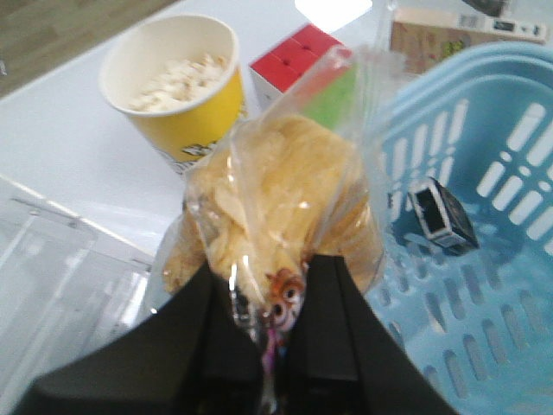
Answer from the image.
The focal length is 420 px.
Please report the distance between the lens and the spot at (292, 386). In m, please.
around 0.082 meters

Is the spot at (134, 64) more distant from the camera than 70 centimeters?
no

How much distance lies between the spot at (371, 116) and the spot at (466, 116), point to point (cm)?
around 19.4 centimeters

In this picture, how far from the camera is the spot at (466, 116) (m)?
around 0.333 meters

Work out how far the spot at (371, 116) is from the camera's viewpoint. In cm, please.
around 17.5 centimeters

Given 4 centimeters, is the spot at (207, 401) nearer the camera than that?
no

